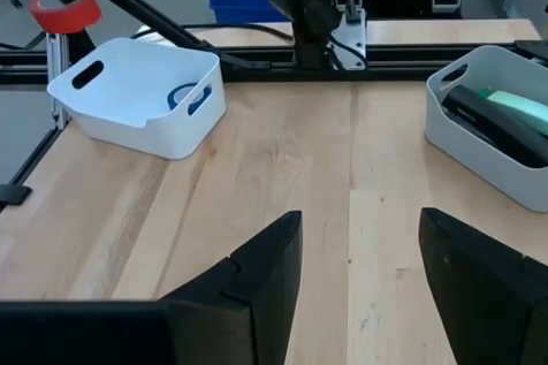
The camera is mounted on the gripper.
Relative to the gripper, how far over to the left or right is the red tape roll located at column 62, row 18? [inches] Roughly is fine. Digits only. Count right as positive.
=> -11
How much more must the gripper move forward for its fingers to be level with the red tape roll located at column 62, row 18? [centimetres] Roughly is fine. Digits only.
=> 33
